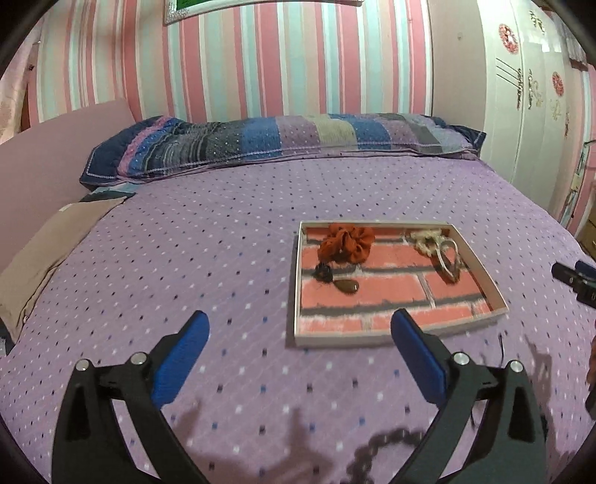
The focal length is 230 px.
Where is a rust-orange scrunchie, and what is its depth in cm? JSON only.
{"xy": [348, 242], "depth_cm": 36.6}
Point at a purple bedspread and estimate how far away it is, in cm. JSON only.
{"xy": [203, 241], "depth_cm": 47.0}
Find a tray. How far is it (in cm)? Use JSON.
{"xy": [396, 278], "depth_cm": 35.1}
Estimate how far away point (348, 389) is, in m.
0.218
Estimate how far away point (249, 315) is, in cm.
31.2
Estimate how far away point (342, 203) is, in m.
0.562
